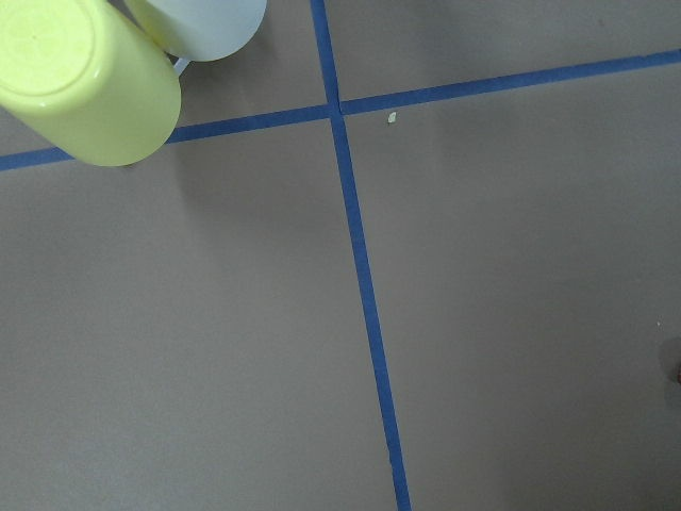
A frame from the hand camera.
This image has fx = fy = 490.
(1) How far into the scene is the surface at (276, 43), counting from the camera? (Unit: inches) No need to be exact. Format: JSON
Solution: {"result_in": 13}
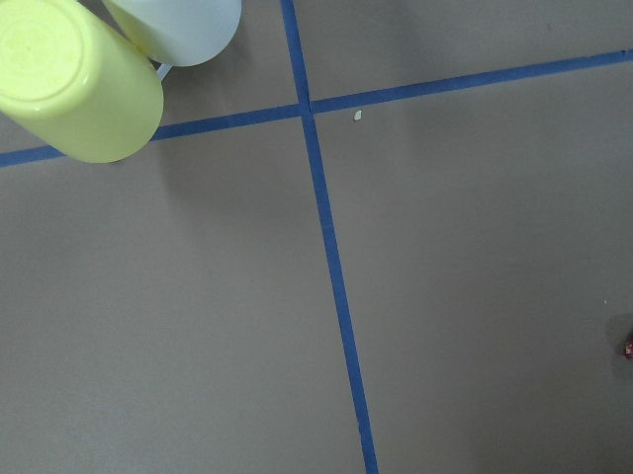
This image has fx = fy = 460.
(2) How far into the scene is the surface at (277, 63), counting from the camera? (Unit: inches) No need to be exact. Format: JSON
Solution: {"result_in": 14}
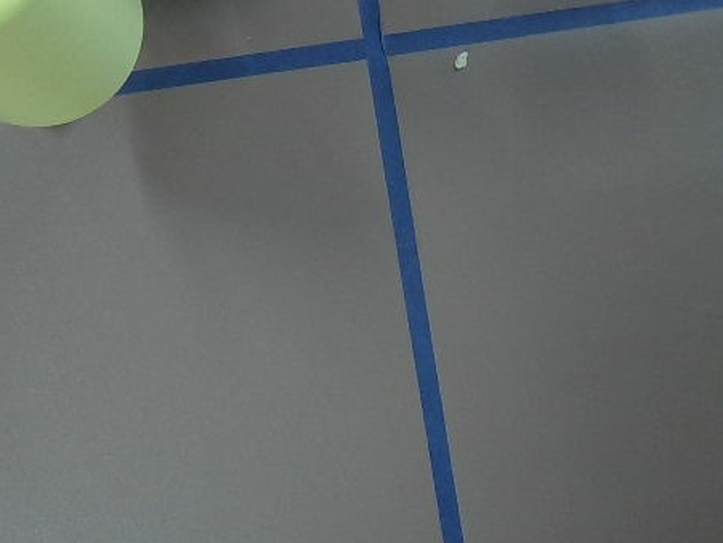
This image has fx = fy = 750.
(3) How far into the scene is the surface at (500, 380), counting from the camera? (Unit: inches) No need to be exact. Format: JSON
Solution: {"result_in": 14}
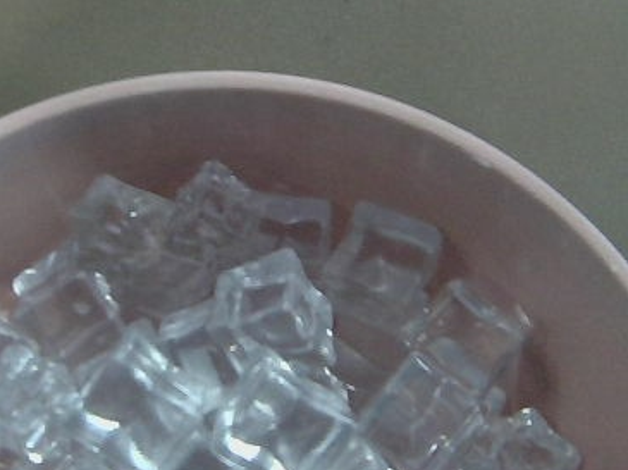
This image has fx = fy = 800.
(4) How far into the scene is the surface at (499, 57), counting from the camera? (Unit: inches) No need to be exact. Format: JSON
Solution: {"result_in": 10}
